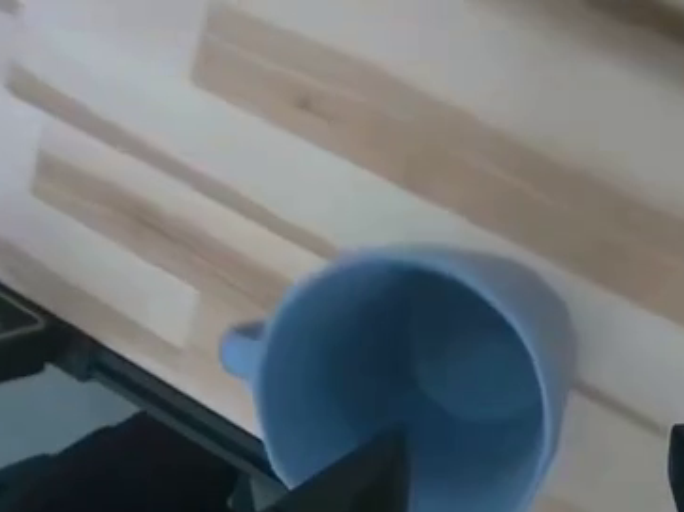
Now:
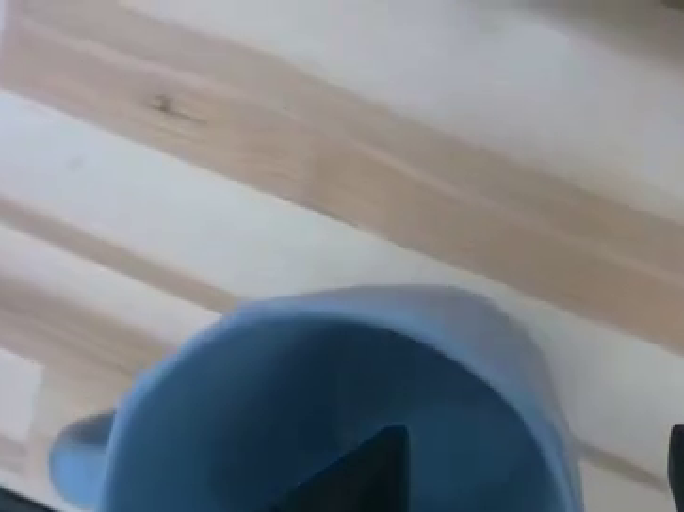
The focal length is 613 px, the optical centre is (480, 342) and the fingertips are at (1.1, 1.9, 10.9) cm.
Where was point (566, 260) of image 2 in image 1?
[596, 245]
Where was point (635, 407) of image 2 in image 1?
[633, 362]
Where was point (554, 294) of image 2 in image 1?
[584, 270]
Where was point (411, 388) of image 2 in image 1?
[468, 333]
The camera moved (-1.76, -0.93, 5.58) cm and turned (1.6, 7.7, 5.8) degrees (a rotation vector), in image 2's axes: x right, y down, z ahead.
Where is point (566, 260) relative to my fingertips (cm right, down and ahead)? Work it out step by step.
Match in image 1: (596, 245)
Lens distortion: small
Corrected for the turn = (596, 245) rotated by (-1.6, -7.7, -5.8) degrees = (503, 257)
Parallax in x = 503 - 566 = -63 px
Pixels from centre = 503 - 480 = 23 px
Depth = (focal length * move right - pixels from centre * move ahead) / parallax = (613 * (-1.76) - 23 * 5.58) / (-63) = (-1078.88 - 128.34) / (-63) = -1207.22 / (-63) = 19.2 cm
Right of the camera = (x - centre x) * depth / focal length = (566 - 480) * 19.2 / 613 = 2.7 cm
Down from the camera = (y - centre y) * depth / focal length = (260 - 342) * 19.2 / 613 = -2.6 cm
Offset = (right, down, depth) - fingertips = (2.7, -2.6, 19.2) - (1.1, 1.9, 10.9) = (1.6, -4.5, 8.3) cm
Would the fingertips close on that exact spot? no
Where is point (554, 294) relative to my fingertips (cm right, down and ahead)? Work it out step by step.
Match in image 1: (584, 270)
Lens distortion: small
Corrected for the turn = (584, 270) rotated by (-1.6, -7.7, -5.8) degrees = (494, 282)
Parallax in x = 494 - 554 = -60 px
Pixels from centre = 494 - 480 = 14 px
Depth = (focal length * move right - pixels from centre * move ahead) / parallax = (613 * (-1.76) - 14 * 5.58) / (-60) = (-1078.88 - 78.12) / (-60) = -1157 / (-60) = 19.3 cm
Right of the camera = (x - centre x) * depth / focal length = (554 - 480) * 19.3 / 613 = 2.3 cm
Down from the camera = (y - centre y) * depth / focal length = (294 - 342) * 19.3 / 613 = -1.5 cm
Offset = (right, down, depth) - fingertips = (2.3, -1.5, 19.3) - (1.1, 1.9, 10.9) = (1.2, -3.4, 8.4) cm
Would the fingertips close on that exact spot? no
